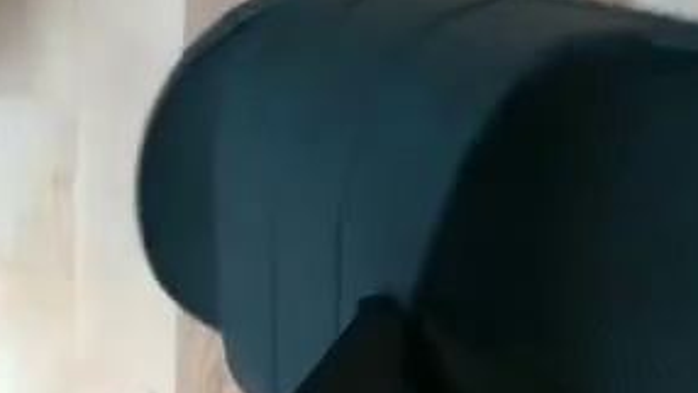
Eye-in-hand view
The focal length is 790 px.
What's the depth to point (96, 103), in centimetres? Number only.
26.3
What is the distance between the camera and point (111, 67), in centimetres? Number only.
25.9
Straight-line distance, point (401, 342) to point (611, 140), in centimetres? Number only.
5.4
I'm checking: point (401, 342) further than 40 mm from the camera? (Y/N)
Y.
